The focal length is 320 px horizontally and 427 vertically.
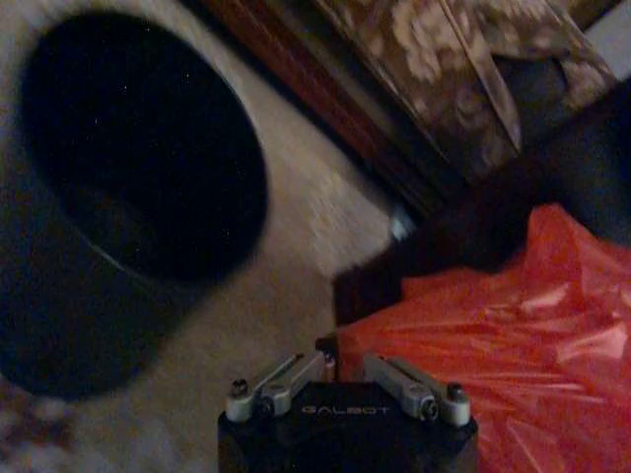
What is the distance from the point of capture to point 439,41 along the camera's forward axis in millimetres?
732

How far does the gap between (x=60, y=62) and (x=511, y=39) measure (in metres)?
1.186

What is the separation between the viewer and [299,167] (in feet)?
2.918

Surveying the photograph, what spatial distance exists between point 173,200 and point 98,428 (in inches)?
9.28

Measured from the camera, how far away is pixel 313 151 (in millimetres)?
968

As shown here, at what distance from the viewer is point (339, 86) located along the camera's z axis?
0.877 metres

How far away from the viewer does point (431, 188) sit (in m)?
1.151

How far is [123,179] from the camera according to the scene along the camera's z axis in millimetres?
443

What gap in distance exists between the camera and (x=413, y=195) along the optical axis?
3.813 ft

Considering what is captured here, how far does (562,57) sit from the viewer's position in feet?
3.340

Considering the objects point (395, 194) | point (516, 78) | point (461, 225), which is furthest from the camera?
point (395, 194)

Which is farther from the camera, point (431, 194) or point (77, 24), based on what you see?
point (431, 194)

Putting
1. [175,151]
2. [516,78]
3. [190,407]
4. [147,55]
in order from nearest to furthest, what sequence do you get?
[147,55], [175,151], [190,407], [516,78]

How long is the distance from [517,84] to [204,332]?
1.108m

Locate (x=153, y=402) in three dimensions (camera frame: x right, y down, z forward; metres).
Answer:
(-0.232, 0.170, 0.442)

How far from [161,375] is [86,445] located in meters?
0.104

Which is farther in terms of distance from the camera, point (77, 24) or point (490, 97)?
point (490, 97)

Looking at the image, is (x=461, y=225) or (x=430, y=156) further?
(x=430, y=156)

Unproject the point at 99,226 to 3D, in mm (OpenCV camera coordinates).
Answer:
(-303, -14, 436)

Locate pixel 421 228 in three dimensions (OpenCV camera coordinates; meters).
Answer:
(0.217, -0.018, 0.692)

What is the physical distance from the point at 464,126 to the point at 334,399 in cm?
89.2

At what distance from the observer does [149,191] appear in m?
0.459

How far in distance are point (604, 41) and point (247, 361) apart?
2.408 meters
